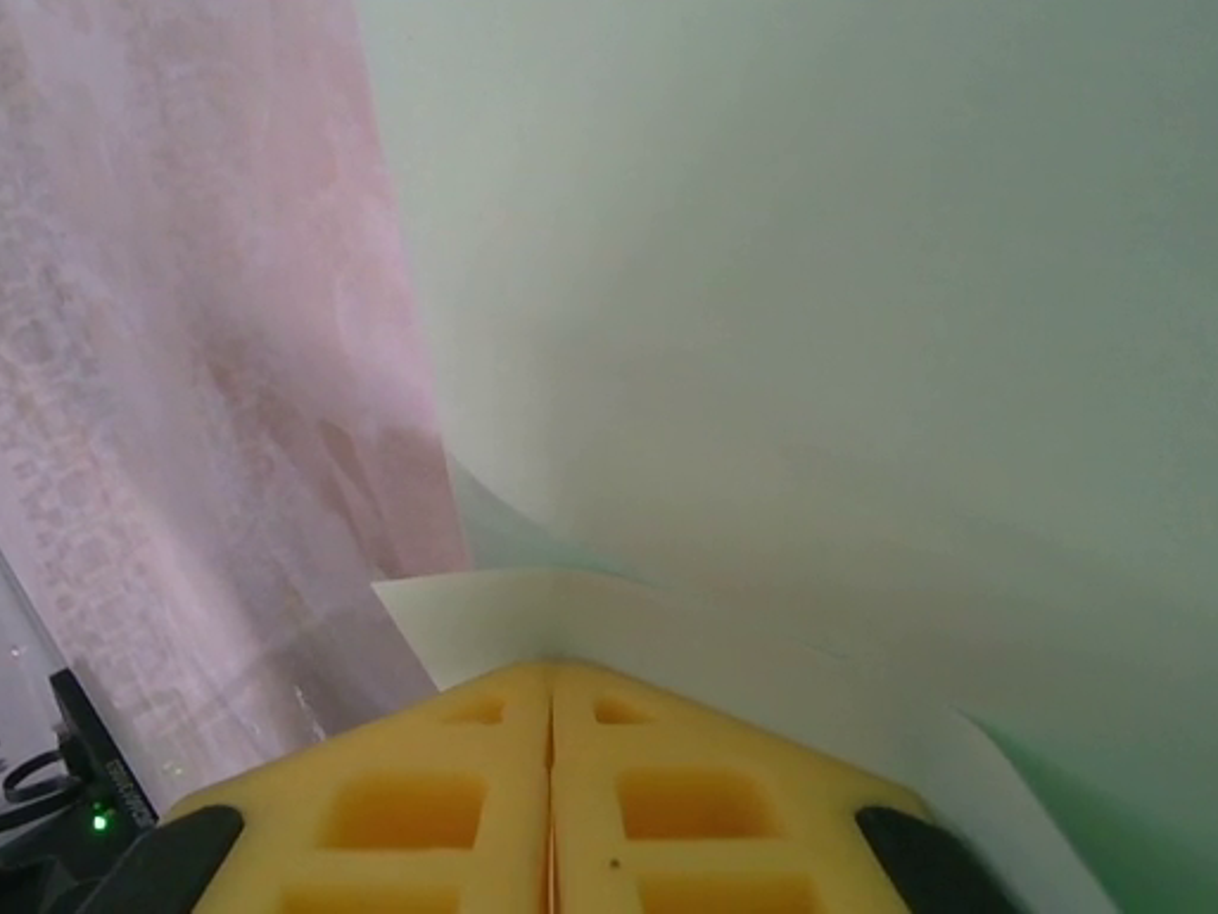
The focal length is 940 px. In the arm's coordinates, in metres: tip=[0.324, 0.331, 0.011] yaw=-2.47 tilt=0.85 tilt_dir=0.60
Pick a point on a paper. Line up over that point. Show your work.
Paper: at (468, 623)
Spot straight below the gripper: (573, 696)
Offset right in the image: about -0.010 m
Offset up in the image: about 0.007 m
Image right, in the arm's axes = (cos(yaw), sin(yaw)) = (cos(-2.47), sin(-2.47)) = (-0.783, -0.622)
Image up, in the arm's axes = (-sin(yaw), cos(yaw)) = (0.622, -0.783)
Move = offset right * image right + offset up * image up = -0.010 * (-0.783, -0.622) + 0.007 * (0.622, -0.783) = (0.012, 0.001) m
New position = tip + move = (0.324, 0.331) + (0.012, 0.001) = (0.336, 0.332) m
Distance to move = sqrt(0.012^2 + 0.001^2) = 0.012 m
Lined up before moving (within 0.02 m)? 0.012 < 0.02, so yes
